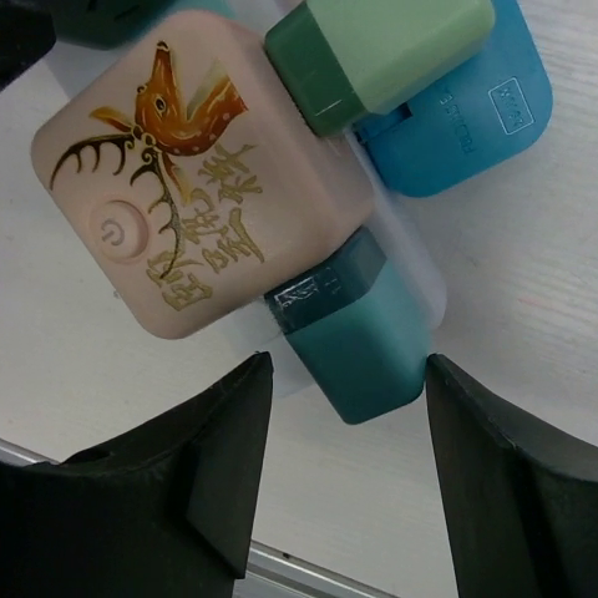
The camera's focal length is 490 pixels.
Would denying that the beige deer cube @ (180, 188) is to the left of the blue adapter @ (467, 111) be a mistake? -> yes
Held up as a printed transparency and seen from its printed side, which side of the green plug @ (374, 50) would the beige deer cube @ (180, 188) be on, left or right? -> left
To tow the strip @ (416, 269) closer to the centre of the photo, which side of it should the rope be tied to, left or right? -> left
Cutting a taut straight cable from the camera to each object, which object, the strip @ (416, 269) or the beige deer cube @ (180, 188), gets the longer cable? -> the strip
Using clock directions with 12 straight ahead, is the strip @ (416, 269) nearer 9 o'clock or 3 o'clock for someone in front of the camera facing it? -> 9 o'clock
